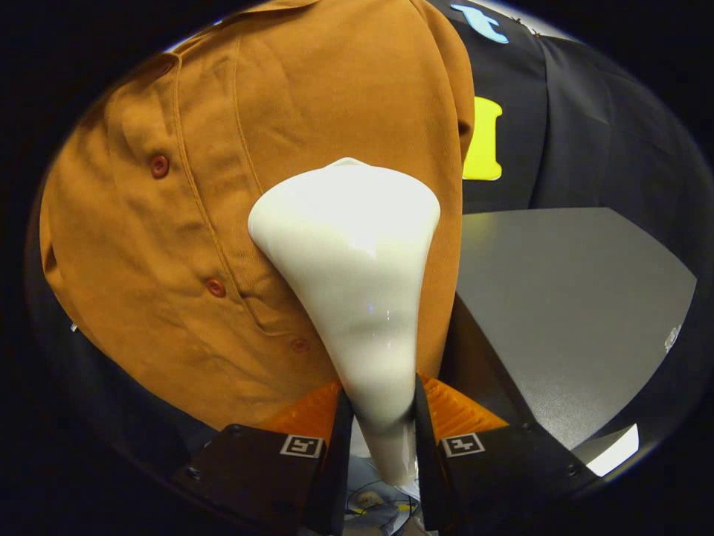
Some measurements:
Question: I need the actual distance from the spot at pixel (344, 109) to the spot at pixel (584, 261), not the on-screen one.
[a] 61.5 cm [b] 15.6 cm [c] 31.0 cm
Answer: c

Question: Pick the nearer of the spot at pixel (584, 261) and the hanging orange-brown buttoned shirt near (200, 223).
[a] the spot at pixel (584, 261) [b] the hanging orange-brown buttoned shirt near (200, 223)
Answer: b

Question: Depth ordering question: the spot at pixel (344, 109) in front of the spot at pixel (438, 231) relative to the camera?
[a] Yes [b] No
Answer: a

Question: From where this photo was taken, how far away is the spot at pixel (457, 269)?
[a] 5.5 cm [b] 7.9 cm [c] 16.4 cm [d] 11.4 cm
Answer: c

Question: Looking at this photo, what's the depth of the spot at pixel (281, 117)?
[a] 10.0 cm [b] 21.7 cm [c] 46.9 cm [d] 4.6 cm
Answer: a

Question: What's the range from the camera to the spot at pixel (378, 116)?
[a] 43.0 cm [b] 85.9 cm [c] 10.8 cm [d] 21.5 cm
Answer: c

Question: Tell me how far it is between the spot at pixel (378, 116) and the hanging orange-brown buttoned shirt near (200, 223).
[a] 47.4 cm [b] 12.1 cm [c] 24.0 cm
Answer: b

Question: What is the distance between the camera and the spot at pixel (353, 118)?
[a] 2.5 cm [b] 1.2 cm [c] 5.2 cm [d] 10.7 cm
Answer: d

